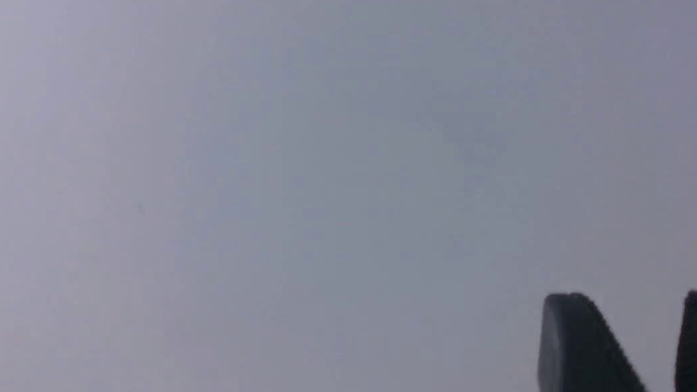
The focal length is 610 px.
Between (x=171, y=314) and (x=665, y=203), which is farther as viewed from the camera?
(x=171, y=314)

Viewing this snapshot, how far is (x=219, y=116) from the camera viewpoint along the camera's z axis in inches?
22.42

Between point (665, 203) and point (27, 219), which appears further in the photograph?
point (27, 219)

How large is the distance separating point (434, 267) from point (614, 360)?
48.6cm

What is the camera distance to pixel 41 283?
23.45 inches

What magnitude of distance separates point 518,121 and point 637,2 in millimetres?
148

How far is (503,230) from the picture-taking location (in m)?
0.555

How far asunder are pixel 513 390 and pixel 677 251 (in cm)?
19.8

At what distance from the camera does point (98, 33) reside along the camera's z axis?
22.48 inches

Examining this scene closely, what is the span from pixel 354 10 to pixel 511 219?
24.0cm

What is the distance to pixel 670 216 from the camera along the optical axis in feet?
1.774

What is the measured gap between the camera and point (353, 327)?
0.573 metres

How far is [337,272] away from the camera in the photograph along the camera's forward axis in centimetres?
57.1

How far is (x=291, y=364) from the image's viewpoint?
580 mm

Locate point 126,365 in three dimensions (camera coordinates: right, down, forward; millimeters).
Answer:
(-209, 161, 594)

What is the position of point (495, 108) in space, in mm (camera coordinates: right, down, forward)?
(135, -81, 548)

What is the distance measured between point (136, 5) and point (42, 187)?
7.51 inches

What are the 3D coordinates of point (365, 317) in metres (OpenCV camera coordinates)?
(0.016, 0.114, 0.571)

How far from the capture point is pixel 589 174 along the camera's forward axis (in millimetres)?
545

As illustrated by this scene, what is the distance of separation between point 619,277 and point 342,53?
0.328 m

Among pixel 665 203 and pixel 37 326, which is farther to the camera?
pixel 37 326
